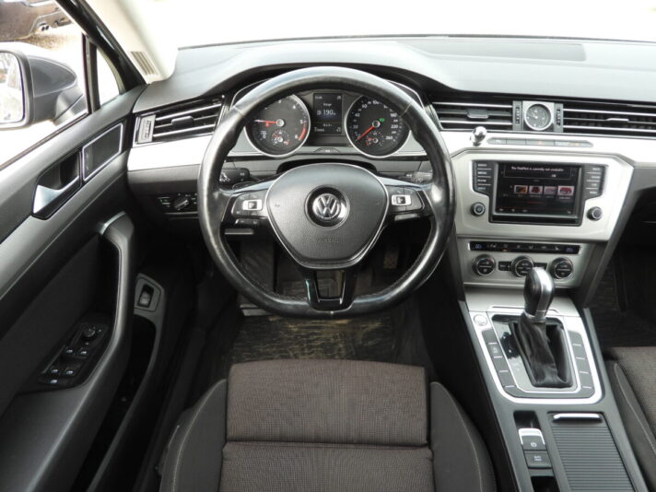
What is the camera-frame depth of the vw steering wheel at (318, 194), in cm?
68.2
